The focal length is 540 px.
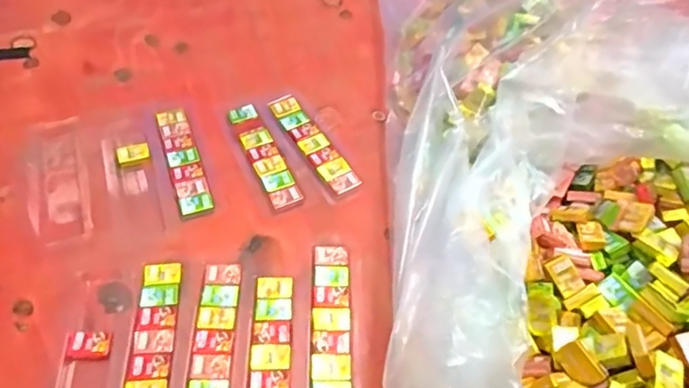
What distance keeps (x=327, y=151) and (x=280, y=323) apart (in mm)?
165

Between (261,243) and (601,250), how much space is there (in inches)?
9.74

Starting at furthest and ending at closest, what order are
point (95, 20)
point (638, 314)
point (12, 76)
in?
point (95, 20), point (12, 76), point (638, 314)

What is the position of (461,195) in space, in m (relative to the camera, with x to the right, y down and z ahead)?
(0.083, 0.001, 0.383)

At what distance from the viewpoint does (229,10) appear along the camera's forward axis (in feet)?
2.073

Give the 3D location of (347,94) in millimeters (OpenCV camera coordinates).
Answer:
(3, -99, 539)

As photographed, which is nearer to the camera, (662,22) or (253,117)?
(662,22)

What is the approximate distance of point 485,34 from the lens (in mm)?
502

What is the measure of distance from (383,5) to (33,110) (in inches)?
14.79

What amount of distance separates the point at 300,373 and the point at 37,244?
0.769 ft

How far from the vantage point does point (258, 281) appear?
15.56 inches

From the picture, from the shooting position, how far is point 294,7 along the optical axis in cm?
63.6

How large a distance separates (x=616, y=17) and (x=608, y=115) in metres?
0.066

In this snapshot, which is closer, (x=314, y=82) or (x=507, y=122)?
(x=507, y=122)

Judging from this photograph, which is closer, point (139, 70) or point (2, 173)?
point (2, 173)

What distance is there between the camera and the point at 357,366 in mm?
362

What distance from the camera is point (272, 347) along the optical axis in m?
0.365

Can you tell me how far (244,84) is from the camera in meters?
0.552

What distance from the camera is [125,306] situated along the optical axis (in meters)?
0.384

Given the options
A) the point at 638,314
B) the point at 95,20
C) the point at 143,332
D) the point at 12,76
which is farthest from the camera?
the point at 95,20

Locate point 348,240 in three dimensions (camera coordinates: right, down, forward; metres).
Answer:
(0.003, 0.037, 0.426)

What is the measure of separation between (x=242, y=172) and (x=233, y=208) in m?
0.042

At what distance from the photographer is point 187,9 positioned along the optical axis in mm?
633
